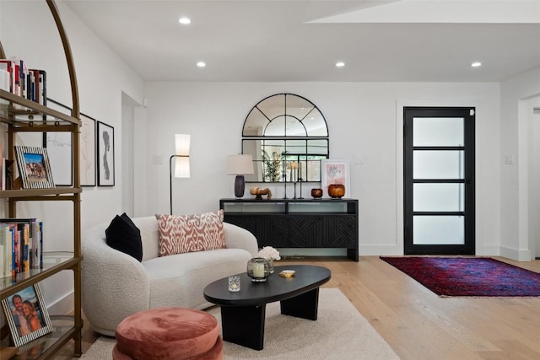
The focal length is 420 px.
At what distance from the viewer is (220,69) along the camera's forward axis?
17.0 ft

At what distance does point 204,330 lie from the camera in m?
1.87

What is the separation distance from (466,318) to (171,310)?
7.29 ft

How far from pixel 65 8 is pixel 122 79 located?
1510 millimetres

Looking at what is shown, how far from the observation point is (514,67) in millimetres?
5168

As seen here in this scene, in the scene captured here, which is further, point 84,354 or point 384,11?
point 384,11

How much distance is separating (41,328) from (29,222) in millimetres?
656

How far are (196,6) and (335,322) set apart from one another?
2.64 metres

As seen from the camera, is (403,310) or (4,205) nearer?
(4,205)

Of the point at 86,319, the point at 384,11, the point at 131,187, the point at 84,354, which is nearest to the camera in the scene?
the point at 84,354

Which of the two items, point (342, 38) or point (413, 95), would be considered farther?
point (413, 95)

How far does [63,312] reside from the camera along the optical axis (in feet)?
10.6

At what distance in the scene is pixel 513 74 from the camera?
5508 mm

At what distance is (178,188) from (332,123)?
232 cm

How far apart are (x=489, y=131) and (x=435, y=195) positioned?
1.20 m

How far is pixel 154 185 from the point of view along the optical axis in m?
5.76

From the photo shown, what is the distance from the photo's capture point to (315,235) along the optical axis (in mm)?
5484

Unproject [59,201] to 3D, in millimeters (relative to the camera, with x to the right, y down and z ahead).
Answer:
(-1573, 164, 3135)

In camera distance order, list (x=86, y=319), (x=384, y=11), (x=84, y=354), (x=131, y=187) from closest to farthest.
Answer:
(x=84, y=354) < (x=86, y=319) < (x=384, y=11) < (x=131, y=187)

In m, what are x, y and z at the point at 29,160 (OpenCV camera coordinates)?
(-1.31, -0.11, 2.29)

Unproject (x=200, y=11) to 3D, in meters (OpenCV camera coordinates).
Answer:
(-0.57, -1.38, 3.43)

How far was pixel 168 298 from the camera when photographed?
111 inches

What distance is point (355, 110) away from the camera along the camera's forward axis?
19.4 ft
